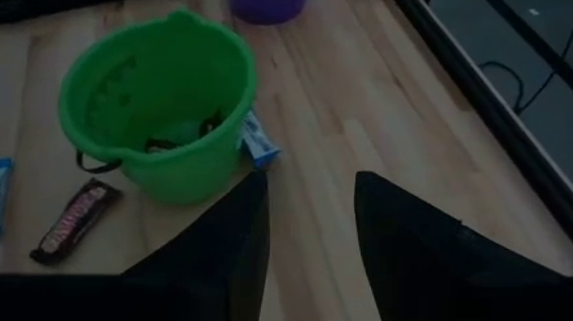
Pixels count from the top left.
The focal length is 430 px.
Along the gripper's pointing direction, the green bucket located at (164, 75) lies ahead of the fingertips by 33.5 cm.
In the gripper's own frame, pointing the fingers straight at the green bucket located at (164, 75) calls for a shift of 12.6 cm left and 6.1 cm down.
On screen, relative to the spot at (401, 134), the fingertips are lower.
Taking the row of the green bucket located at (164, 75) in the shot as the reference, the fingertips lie below it.
